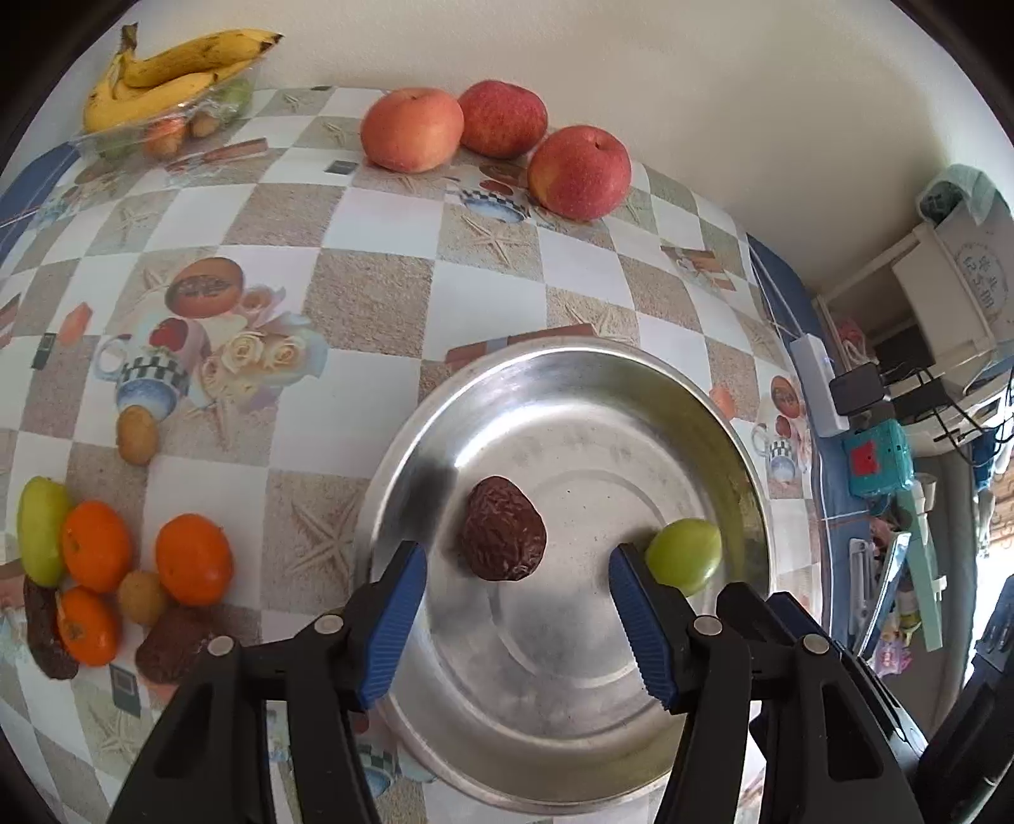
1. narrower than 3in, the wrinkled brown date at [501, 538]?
yes
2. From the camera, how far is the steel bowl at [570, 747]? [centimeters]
about 15.4cm
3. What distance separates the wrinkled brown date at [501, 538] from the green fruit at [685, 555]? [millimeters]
about 99mm
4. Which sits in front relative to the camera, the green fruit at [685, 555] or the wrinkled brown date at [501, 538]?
the wrinkled brown date
